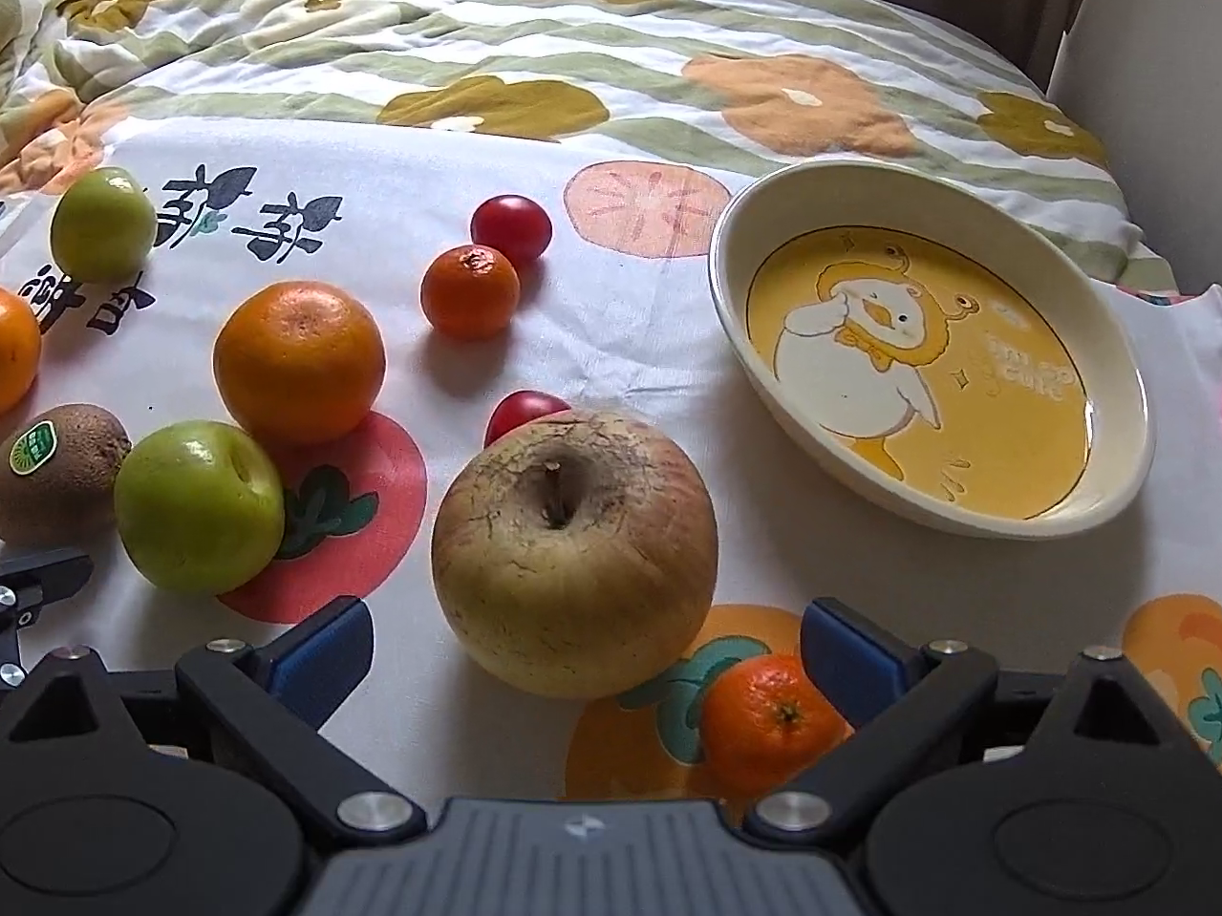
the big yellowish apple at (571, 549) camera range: 0.152 m
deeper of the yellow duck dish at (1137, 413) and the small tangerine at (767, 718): The yellow duck dish
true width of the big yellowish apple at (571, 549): 0.068 m
